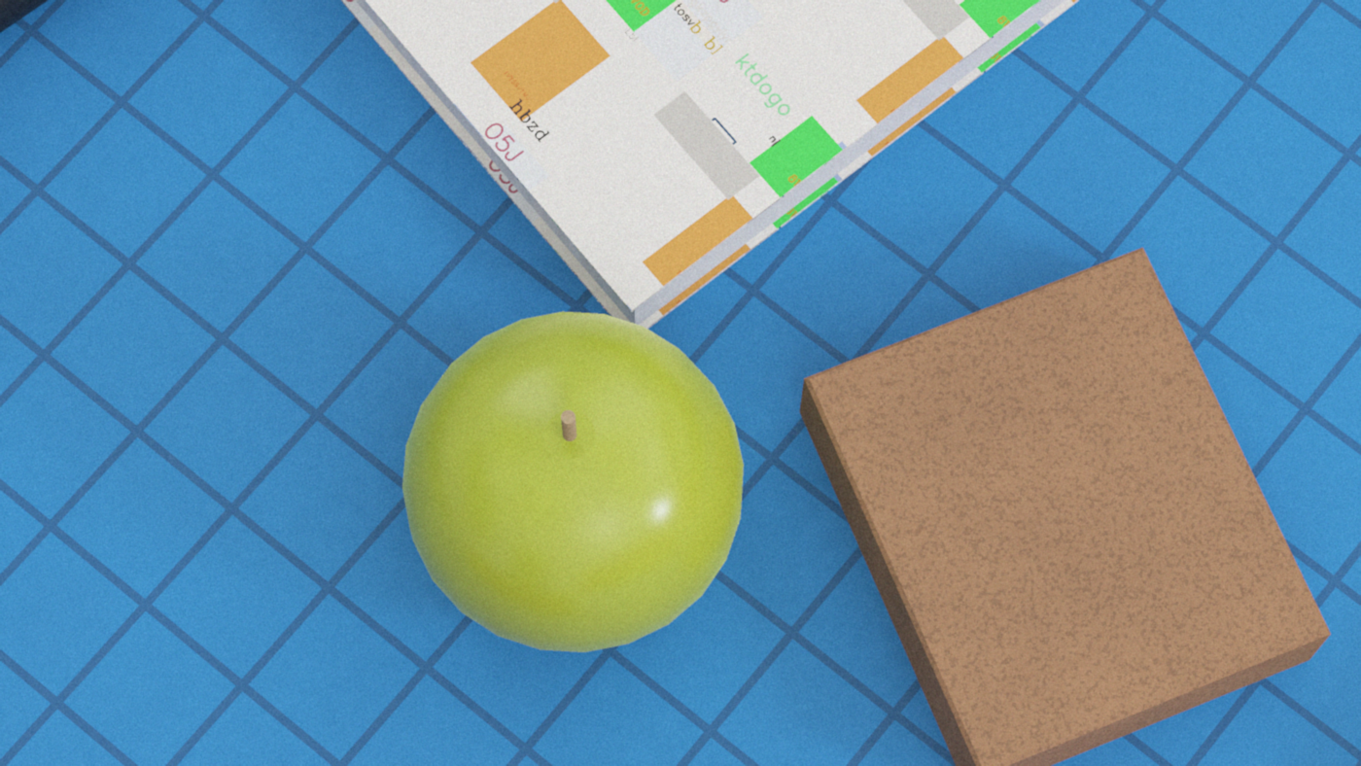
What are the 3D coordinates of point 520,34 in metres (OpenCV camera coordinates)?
(-0.031, -0.069, 0.629)

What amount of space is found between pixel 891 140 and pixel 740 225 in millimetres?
43

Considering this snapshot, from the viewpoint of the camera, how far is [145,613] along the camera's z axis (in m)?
0.609

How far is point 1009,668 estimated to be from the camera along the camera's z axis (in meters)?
0.584

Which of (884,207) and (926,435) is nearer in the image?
(926,435)

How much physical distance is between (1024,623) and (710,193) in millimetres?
104

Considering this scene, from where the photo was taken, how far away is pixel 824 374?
1.974 ft

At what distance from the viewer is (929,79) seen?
2.054 feet

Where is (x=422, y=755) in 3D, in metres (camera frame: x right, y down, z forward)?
(-0.049, 0.070, 0.600)

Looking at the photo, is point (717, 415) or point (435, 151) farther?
point (435, 151)

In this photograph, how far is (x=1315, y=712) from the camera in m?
0.604

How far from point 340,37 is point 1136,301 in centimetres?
17.0

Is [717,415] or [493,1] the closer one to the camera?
[717,415]

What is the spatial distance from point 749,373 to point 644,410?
64mm

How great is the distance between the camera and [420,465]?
0.572m

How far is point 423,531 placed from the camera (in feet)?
1.882

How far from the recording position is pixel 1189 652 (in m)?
0.585
